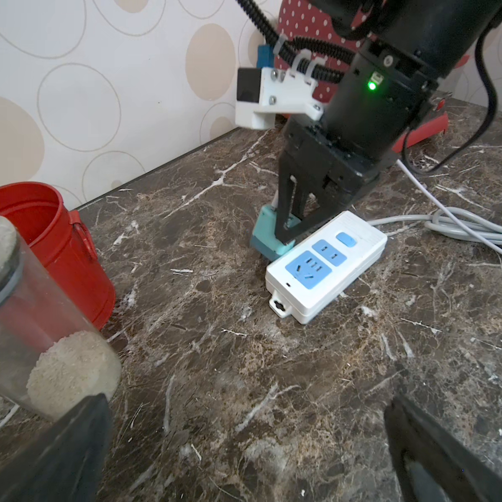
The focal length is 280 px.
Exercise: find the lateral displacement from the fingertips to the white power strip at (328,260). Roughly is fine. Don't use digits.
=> Right: three inches.
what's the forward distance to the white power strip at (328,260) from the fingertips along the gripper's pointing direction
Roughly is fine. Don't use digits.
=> Seven inches.
